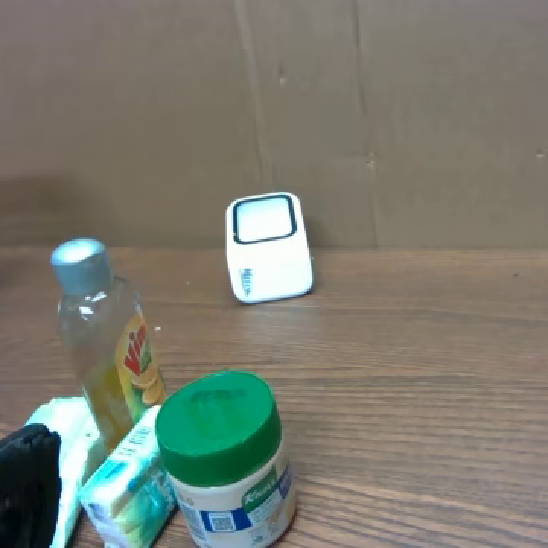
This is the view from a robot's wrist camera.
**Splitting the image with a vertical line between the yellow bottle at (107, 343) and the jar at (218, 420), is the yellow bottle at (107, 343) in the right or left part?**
Left

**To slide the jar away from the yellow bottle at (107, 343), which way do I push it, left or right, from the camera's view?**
Right

